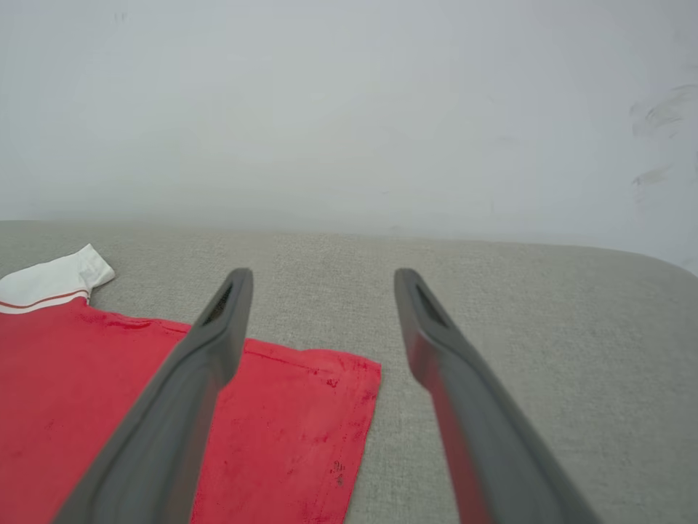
Work out how far pixel (637, 446) is from the camera's viewpoint. Measure in mm.
Answer:
235 millimetres
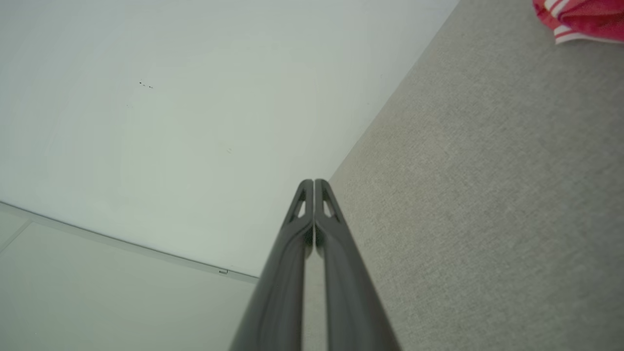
Work out how far pixel (573, 136) is from the camera's viewpoint. Measure in mm.
Answer:
141 millimetres
